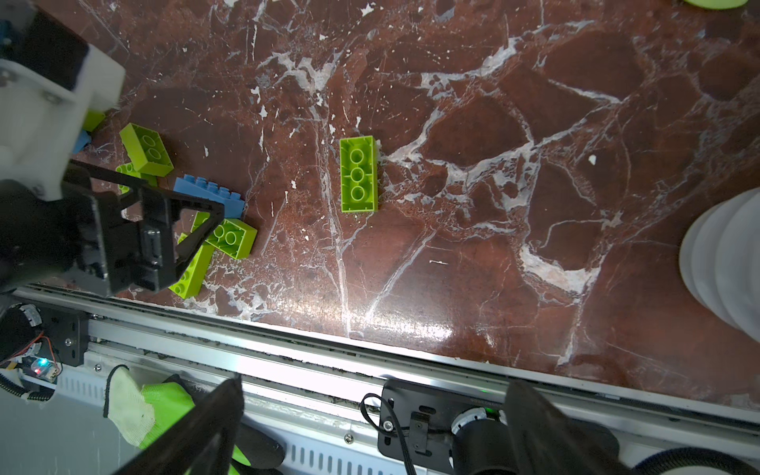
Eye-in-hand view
Question: To look directly at the studs-up blue brick at (188, 185), should a person sharing the camera's viewpoint turn right or left?
Answer: left

Question: If someone slid the small green brick at (146, 151) farther out on the gripper's same side, would it move left or right as seen by the camera?
Answer: left

